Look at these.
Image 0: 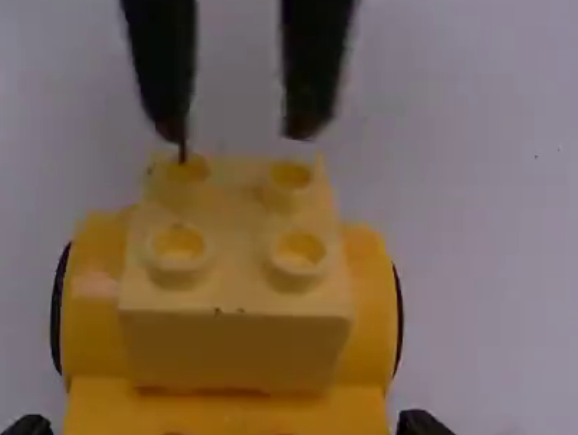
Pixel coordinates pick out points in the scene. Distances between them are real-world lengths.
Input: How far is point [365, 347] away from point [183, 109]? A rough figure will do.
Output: They're about 5 cm apart.
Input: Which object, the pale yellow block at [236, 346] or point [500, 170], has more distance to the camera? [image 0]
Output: My answer is point [500, 170].
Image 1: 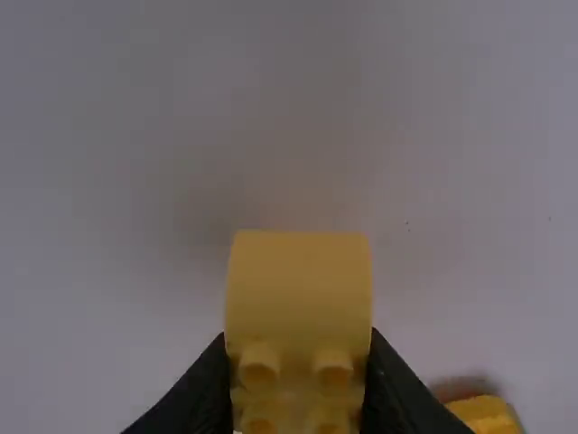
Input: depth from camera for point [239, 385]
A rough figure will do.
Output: Around 8 cm.
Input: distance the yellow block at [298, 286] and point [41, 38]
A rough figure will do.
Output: Approximately 9 cm.
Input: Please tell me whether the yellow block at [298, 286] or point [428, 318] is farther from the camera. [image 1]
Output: My answer is point [428, 318].
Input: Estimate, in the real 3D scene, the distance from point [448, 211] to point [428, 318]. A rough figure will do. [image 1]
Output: The distance is about 5 cm.
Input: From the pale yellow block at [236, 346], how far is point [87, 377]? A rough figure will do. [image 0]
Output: The distance is about 3 cm.
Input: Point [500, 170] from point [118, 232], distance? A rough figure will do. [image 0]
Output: Straight line: 12 cm.
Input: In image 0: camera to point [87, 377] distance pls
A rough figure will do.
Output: Close to 9 cm.
